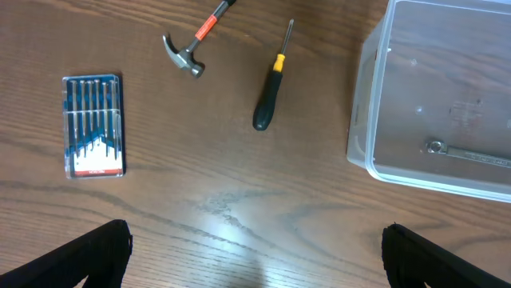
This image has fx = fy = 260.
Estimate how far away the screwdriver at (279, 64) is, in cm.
34.2
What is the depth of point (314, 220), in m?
0.335
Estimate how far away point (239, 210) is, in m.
0.336
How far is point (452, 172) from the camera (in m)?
0.332
